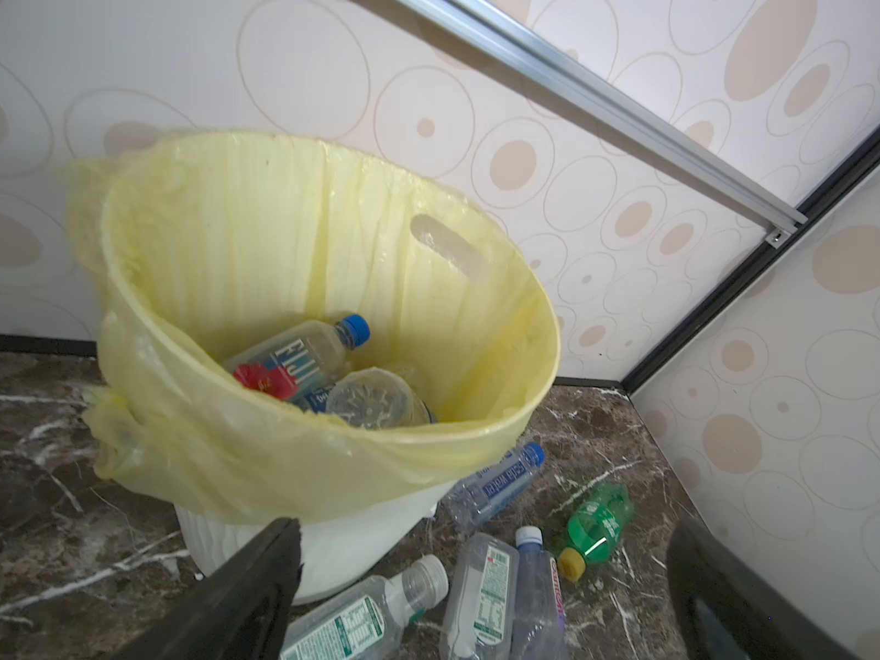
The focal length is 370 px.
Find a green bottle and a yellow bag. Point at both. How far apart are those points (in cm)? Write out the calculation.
Green bottle: pixel (603, 514), depth ≈ 49.1 cm
Yellow bag: pixel (236, 235), depth ≈ 28.3 cm
Offset across the image ≈ 45.9 cm
Depth offset = 49.1 − 28.3 = 20.8 cm
Total distance = √(offset across the image² + depth offset²) = √(45.9² + 20.8²) = 50.4 cm
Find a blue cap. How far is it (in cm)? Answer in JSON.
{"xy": [353, 331], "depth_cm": 37.3}
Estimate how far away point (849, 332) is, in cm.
58.4
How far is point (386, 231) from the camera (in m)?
0.359
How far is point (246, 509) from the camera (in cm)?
16.2
